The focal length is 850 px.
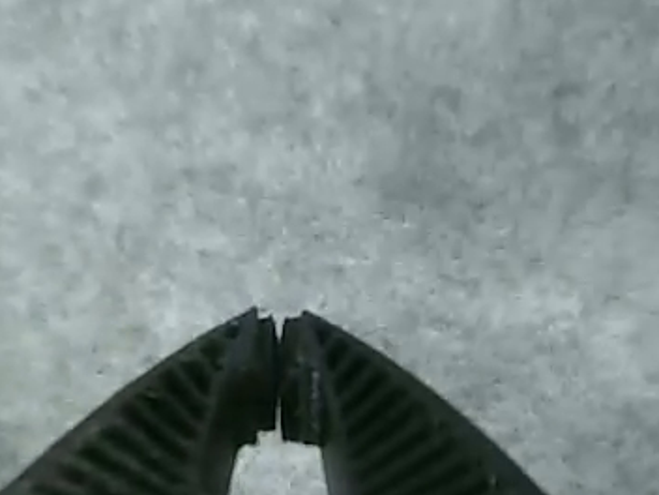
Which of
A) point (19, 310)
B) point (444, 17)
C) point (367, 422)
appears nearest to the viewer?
point (367, 422)

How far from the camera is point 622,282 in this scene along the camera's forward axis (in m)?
0.145

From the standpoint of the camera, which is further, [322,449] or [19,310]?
[19,310]

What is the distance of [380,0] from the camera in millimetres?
130

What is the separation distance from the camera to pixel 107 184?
0.467ft

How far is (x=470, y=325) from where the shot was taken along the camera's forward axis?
14.8 centimetres

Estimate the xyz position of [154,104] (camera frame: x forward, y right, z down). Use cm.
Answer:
(13.7, -2.8, -2.3)

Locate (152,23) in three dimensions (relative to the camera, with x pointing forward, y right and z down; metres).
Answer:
(0.132, -0.028, -0.035)

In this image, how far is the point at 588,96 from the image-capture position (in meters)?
0.134

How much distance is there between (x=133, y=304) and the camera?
0.493 feet

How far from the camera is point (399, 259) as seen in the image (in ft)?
0.475

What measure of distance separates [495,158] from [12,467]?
107 millimetres

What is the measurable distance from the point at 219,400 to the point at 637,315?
0.253 ft

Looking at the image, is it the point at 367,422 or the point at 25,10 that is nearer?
the point at 367,422

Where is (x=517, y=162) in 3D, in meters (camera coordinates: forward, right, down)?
(0.138, 0.031, -0.014)

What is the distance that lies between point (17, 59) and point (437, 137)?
68 mm

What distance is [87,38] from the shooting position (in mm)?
134

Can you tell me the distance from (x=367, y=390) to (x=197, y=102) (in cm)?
5.5

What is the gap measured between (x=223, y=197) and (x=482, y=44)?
4.9cm

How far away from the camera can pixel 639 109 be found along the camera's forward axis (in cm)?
13.4

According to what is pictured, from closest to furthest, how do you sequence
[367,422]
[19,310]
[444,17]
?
[367,422] < [444,17] < [19,310]

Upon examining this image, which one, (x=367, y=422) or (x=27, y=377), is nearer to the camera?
(x=367, y=422)
